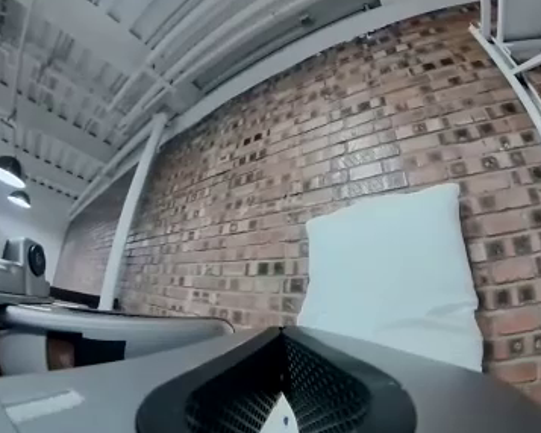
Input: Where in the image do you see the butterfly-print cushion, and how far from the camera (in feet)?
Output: not in this picture
Input: I'd like the distance from the camera to the white cushion at (399, 271).
Output: roughly 1.3 ft
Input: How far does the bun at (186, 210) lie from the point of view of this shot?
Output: can't see any bun
